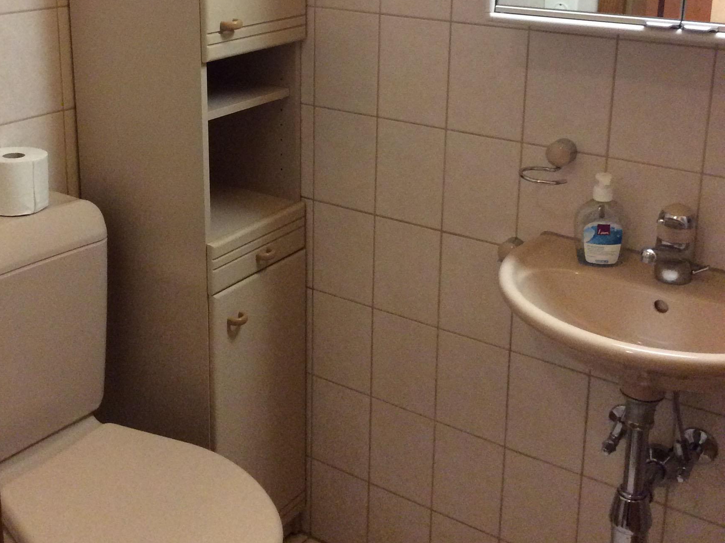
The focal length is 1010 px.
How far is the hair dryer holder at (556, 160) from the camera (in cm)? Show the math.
Opposite edges: (528, 181), (574, 142)
Physical span ≈ 10.0 cm
Apparent span = √((574 − 528)² + (181 − 142)²) = 60 px
Distance = focal length × physical span ÷ apparent span = 1010 × 10.0 ÷ 60 = 168.3 cm
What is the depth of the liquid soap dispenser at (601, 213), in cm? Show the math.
Opposite edges: (599, 172), (598, 266)
Physical span ≈ 15.2 cm
Apparent span = √((599 − 598)² + (266 − 172)²) = 94 px
Distance = focal length × physical span ÷ apparent span = 1010 × 15.2 ÷ 94 = 163.3 cm
